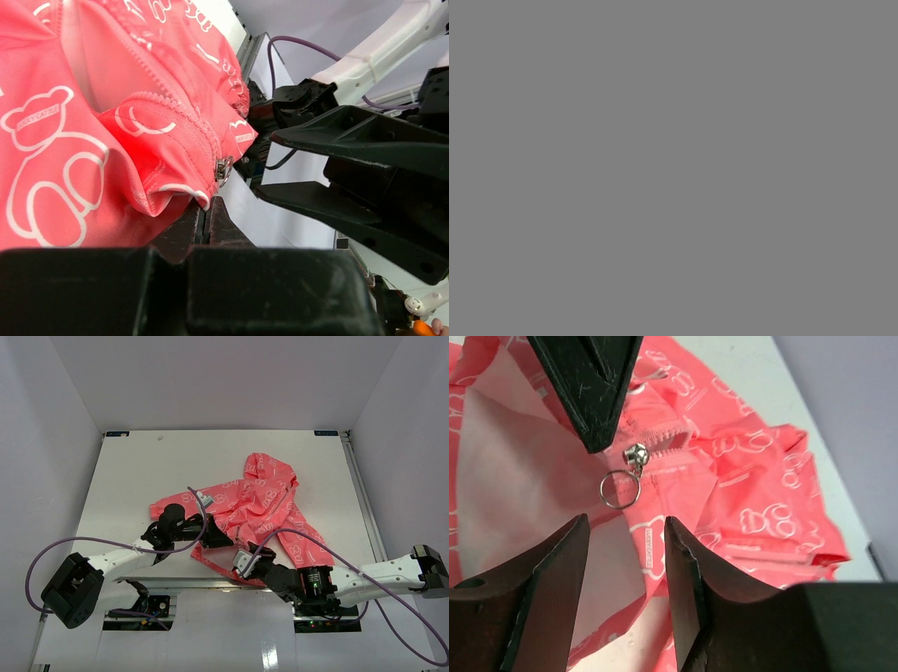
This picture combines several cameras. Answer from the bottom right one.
- Along the gripper's pointing direction, would the slider at x=639, y=457 lie beyond a 3.2 in advance? Write 1 for yes and 0 for no.
- 0
- Give the lateral move that would center the gripper on the slider at x=639, y=457. Use inches.
- About 0.2 in right, I think.
